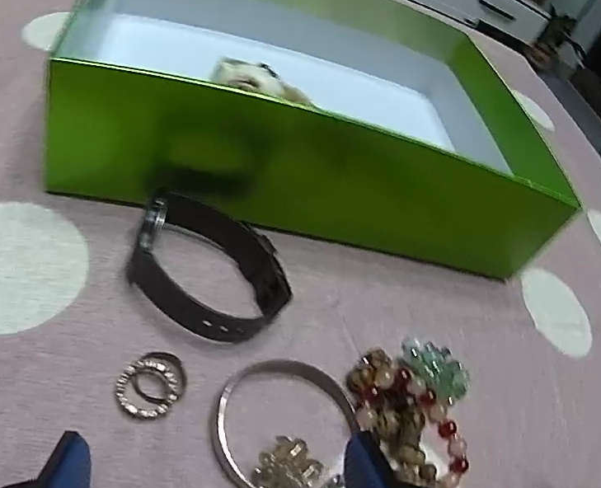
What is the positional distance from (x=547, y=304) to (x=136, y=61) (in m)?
0.314

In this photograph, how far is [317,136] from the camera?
20.9 centimetres

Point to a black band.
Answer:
[208, 274]

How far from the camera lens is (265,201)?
236 millimetres

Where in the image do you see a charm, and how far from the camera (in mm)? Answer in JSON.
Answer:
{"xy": [287, 468], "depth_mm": 173}

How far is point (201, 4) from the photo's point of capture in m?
0.347

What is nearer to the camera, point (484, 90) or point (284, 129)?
point (284, 129)

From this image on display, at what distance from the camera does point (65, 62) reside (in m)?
0.166

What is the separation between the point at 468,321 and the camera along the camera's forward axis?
0.270 m

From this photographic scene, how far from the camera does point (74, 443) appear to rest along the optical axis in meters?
0.101

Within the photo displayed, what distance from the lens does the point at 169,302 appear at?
0.189 metres

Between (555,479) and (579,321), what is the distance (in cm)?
13.2

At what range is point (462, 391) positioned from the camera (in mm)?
231

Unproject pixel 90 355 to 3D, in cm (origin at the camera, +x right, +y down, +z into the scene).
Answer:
(-7.8, 4.1, 17.4)

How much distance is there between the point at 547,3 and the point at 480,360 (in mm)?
2708

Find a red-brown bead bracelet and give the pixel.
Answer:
(406, 422)

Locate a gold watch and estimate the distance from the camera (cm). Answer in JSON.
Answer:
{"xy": [257, 77], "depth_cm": 26.3}

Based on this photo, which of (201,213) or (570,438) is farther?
(570,438)

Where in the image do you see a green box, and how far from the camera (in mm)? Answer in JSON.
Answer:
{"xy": [298, 183], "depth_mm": 228}

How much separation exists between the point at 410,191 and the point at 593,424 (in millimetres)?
187

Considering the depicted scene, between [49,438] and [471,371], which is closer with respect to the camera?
[49,438]

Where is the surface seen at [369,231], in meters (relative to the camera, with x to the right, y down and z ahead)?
(0.036, -0.007, 0.259)
